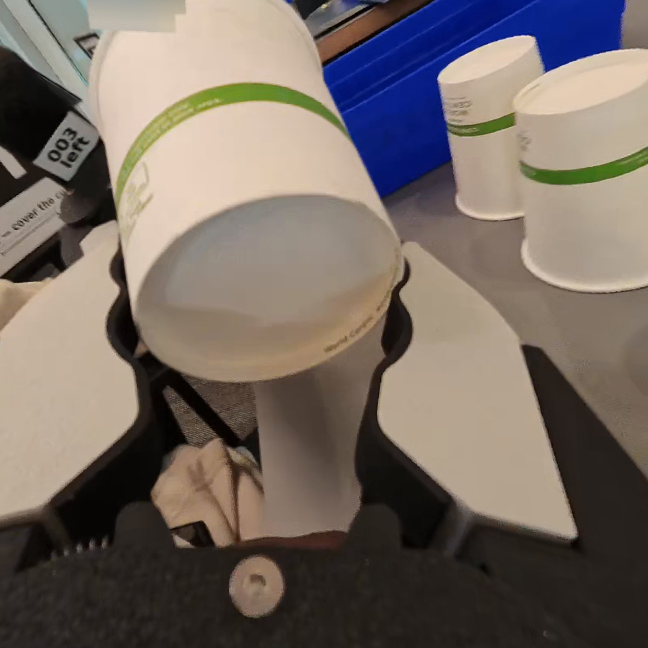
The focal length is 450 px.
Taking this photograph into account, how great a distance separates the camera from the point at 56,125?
0.233 meters

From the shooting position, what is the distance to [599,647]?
5.7 cm

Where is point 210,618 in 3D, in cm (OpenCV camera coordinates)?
(-1.2, 3.0, 4.9)

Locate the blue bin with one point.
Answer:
(481,40)

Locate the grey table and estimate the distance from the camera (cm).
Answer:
(596,377), 25.0 cm

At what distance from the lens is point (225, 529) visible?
1.199 feet

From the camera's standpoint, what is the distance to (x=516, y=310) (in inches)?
11.73

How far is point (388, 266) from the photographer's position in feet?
0.349

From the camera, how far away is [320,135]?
0.097m

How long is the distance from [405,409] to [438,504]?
0.049ft

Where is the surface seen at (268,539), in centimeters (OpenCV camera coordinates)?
(-3.2, 11.1, 25.0)

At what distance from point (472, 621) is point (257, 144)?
82 mm

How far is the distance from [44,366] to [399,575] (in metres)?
0.066

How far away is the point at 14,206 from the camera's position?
53.5 centimetres

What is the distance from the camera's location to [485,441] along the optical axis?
7.6cm
